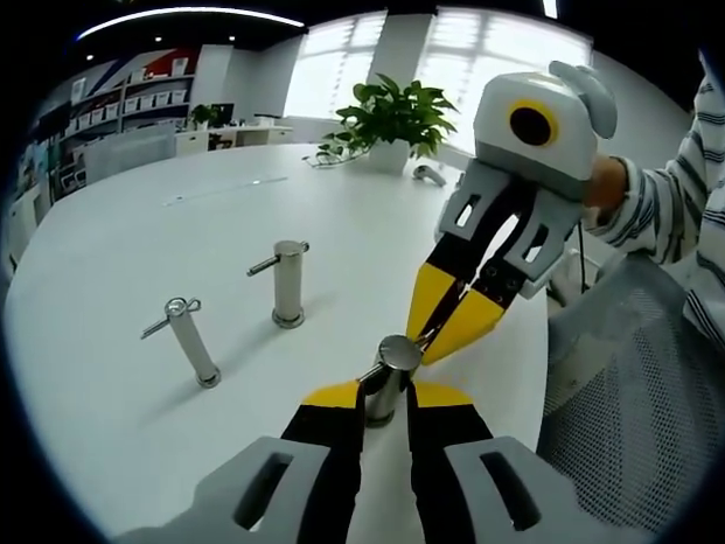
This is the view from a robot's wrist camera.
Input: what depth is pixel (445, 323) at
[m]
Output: Roughly 0.115m.
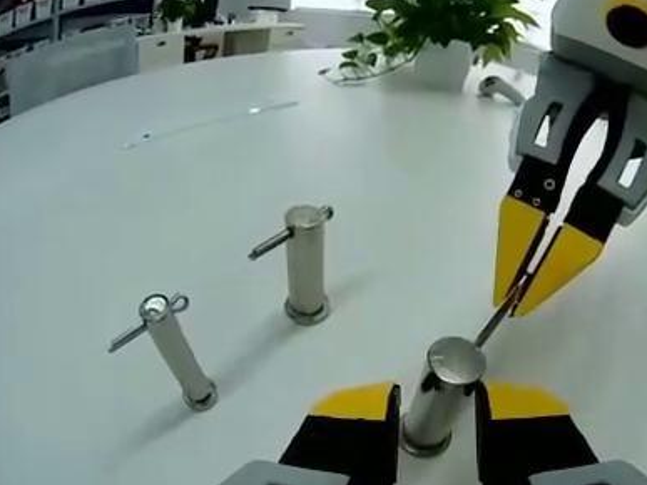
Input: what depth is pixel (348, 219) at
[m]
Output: Roughly 0.284m.
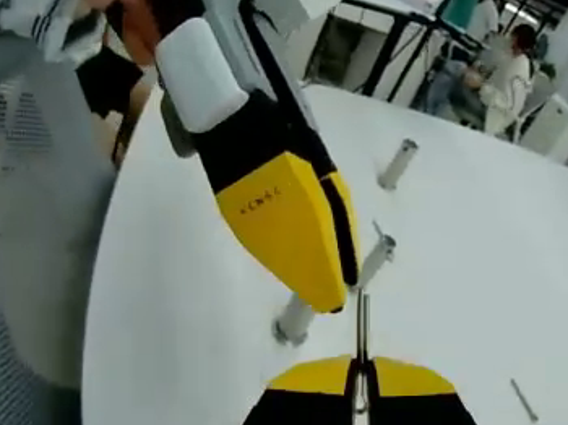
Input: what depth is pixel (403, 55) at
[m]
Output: Roughly 1.831m.
